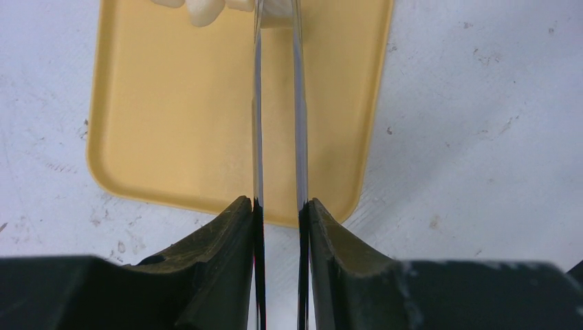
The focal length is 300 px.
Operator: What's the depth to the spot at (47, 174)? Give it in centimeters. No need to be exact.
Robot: The spot at (47, 174) sits about 26 centimeters away.
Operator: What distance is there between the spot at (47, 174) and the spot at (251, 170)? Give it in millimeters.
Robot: 182 millimeters
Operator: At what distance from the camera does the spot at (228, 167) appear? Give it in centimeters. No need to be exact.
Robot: It's about 24 centimeters away.
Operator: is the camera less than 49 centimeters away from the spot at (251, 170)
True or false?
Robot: true
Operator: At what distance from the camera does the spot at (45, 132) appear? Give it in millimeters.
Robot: That's 254 millimeters.
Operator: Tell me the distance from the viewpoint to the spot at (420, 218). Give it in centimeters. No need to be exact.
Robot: I'd estimate 24 centimeters.
